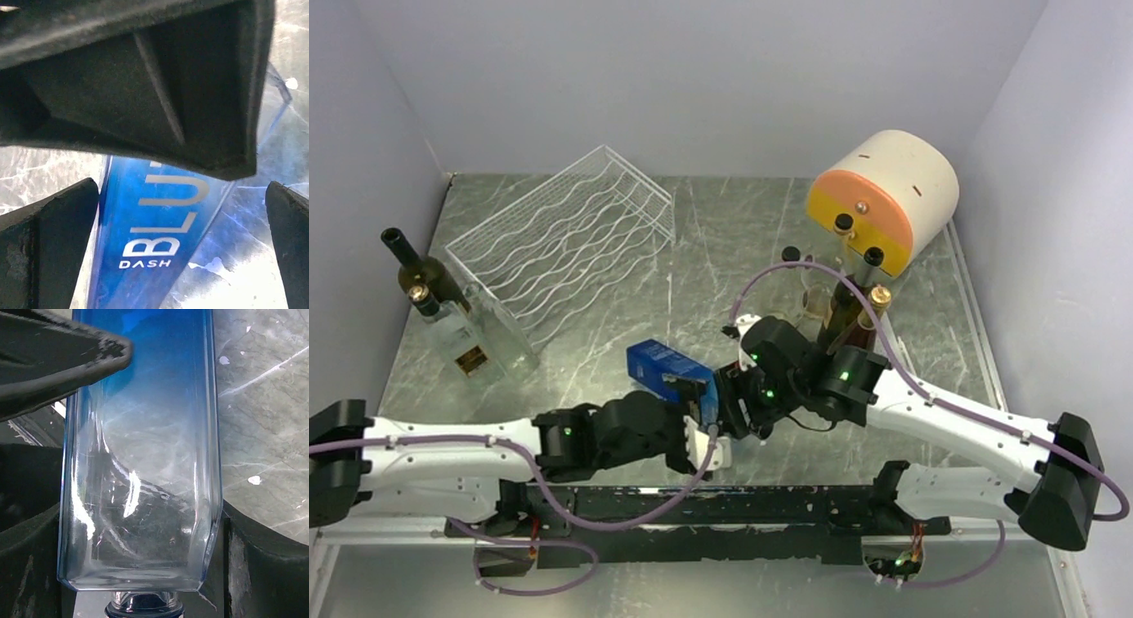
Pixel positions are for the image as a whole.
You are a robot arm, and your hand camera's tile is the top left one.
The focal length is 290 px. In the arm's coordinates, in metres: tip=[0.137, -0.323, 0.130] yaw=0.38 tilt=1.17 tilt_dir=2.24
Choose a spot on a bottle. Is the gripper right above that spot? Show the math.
Bottle: at (146, 242)
Where the gripper would land: (181, 184)
Offset right in the image ≈ -0.015 m
Offset up in the image ≈ -0.030 m
Image right, in the arm's axes = (cos(yaw), sin(yaw)) = (cos(0.38), sin(0.38)) = (0.929, 0.371)
Image up, in the arm's axes = (-sin(yaw), cos(yaw)) = (-0.371, 0.929)
Move = offset right * image right + offset up * image up = -0.015 * (0.929, 0.371) + (-0.030) * (-0.371, 0.929) = (-0.003, -0.033) m
New position = tip + move = (0.137, -0.323) + (-0.003, -0.033) = (0.134, -0.356) m
Length of the move = sqrt((-0.003)^2 + (-0.033)^2) = 0.033 m
Lined up (within 0.02 m)? 0.033 >= 0.02, so no
